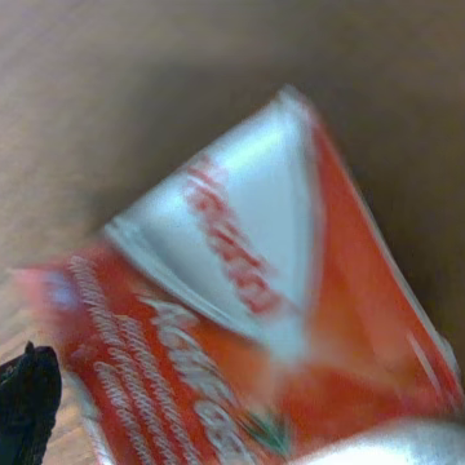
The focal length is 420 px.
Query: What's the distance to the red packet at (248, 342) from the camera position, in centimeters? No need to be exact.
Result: 9cm
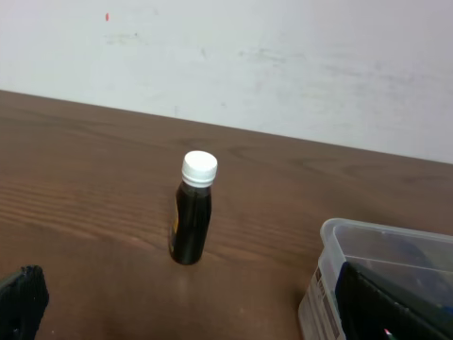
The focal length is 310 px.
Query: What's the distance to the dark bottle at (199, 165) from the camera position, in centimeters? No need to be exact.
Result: 26cm
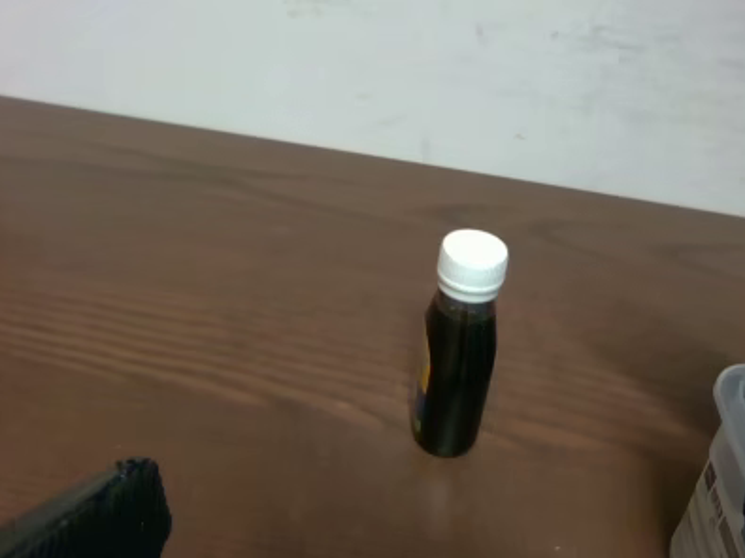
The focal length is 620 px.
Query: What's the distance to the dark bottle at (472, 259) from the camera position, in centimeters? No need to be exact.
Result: 26cm
